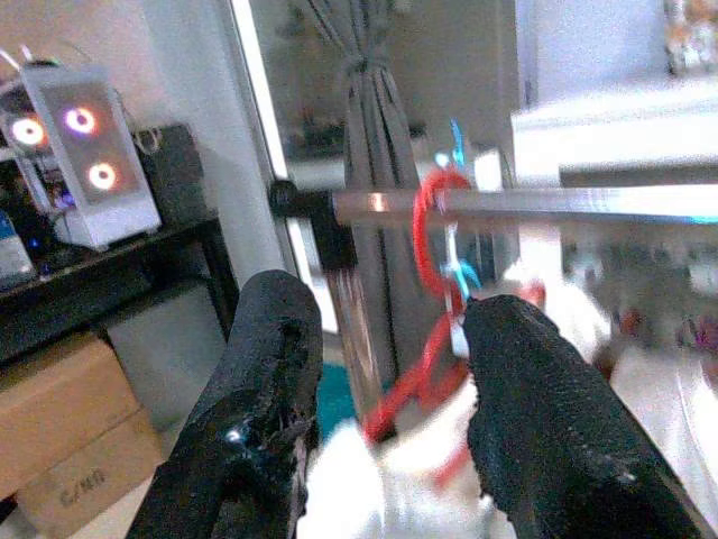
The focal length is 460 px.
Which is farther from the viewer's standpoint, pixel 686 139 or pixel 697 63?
pixel 697 63

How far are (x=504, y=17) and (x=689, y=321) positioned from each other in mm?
680

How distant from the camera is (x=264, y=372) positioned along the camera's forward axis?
7.1cm

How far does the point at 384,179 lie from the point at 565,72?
433 millimetres

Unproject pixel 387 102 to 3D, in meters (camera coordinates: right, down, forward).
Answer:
(0.062, -0.368, 1.040)

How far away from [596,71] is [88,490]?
1.557 metres

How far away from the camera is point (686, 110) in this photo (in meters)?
0.499

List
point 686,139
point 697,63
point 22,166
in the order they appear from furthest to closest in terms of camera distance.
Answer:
point 22,166 → point 697,63 → point 686,139

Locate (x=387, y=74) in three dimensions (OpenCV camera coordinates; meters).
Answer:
(0.062, -0.432, 1.039)

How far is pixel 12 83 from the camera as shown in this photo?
1070mm

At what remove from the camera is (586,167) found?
58.4cm

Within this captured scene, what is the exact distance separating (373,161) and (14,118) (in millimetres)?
904

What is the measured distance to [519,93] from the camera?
3.231 ft

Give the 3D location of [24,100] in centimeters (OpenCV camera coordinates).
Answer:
(-81.2, -39.3, 109.4)

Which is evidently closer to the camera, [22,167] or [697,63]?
[697,63]

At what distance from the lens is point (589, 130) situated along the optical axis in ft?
1.856

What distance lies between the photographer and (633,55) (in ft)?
2.720

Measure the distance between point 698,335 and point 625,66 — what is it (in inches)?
19.68

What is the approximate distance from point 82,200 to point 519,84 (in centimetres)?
106.6

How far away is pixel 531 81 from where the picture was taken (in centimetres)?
95.9

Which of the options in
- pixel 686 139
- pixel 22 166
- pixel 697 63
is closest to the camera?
pixel 686 139

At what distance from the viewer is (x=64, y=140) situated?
3.565ft

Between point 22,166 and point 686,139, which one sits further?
point 22,166
